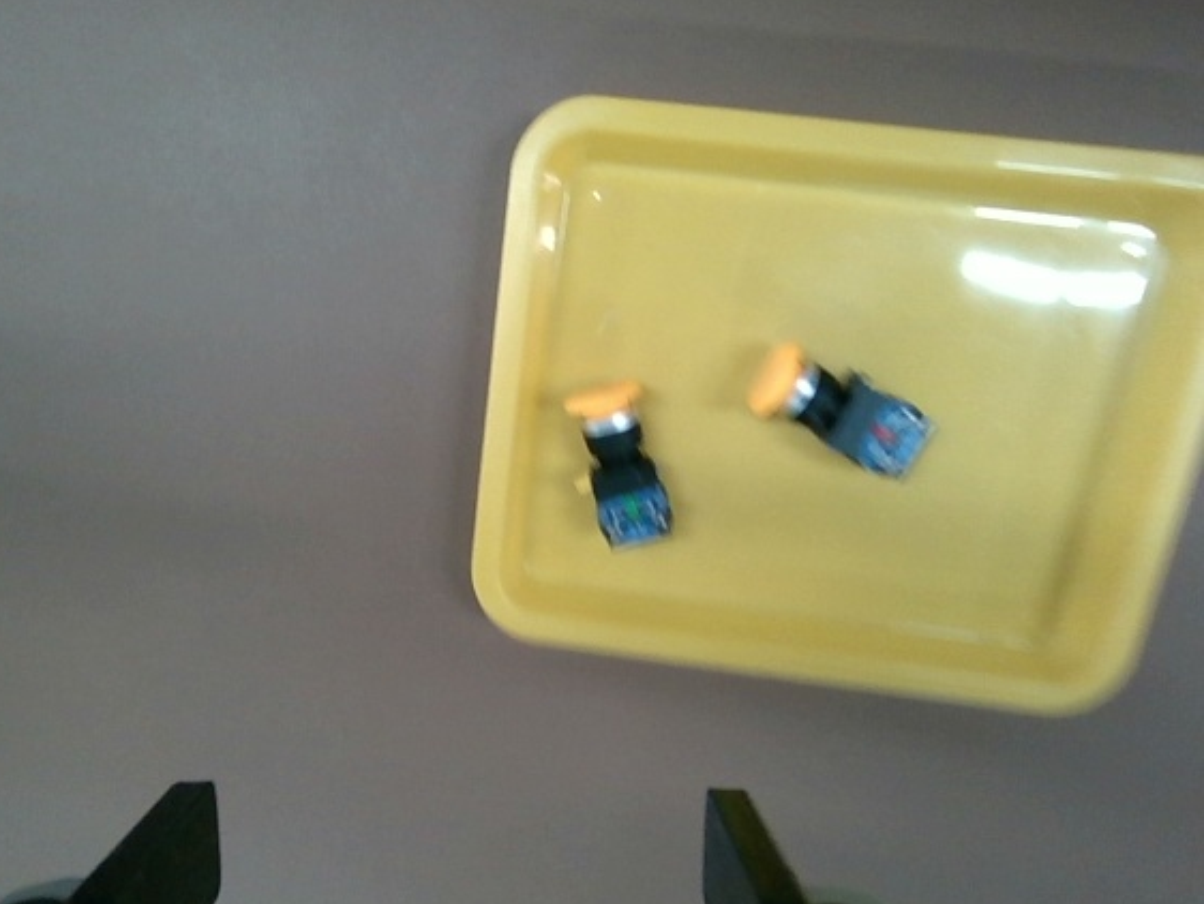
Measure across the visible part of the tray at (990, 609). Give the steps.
Actual size ≈ 26.8 cm
Edge pixels: (818, 681), (875, 127)
Size in the image = √((875 - 818)² + (681 - 127)²) = 557 px
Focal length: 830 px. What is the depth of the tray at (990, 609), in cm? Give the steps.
Depth = focal length · actual size / size in the image = 830 · 26.8 / 557 = 39.9 cm
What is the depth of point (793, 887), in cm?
11.6
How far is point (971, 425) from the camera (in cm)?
41.7
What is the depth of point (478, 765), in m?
0.485
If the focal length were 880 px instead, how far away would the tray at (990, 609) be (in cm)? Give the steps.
Depth = focal length · actual size / size in the image = 880 · 26.8 / 557 = 42.3 cm
